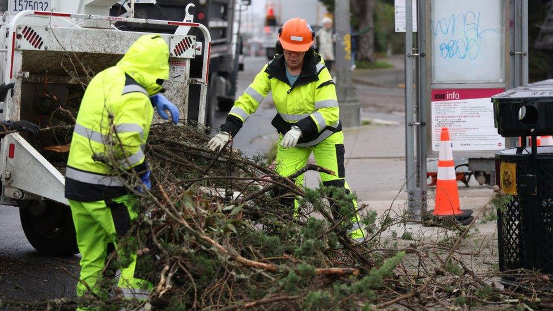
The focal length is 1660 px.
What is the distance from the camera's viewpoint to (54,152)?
41.3 feet

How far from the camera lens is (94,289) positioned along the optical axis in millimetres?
8859

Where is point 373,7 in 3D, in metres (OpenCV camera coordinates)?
(3.67, -5.58, 62.78)

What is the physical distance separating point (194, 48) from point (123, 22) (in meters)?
1.59

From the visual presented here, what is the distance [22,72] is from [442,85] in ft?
15.5

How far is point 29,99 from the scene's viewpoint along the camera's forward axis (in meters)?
13.0

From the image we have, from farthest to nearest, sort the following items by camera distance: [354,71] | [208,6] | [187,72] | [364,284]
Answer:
[354,71]
[208,6]
[187,72]
[364,284]

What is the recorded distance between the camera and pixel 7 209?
16703 mm

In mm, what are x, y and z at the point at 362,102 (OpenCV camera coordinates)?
(2046, -1261, 39406)

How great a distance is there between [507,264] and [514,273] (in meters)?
0.20

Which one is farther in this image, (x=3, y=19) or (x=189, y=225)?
(x=3, y=19)

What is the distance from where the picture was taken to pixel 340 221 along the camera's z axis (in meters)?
9.20

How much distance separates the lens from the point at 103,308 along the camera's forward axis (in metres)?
8.71

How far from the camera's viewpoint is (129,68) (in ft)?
29.5

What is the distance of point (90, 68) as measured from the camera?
42.0ft

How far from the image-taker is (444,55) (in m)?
14.9

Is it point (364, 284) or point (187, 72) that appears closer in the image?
point (364, 284)

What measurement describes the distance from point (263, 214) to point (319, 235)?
0.82 m

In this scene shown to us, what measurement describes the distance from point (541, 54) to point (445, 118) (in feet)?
90.2

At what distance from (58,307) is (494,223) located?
6.66 meters

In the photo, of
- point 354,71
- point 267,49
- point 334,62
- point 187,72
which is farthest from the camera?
point 267,49

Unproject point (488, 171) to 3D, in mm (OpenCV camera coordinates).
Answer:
(2011, 156, 15812)

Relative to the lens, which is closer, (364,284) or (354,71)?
(364,284)
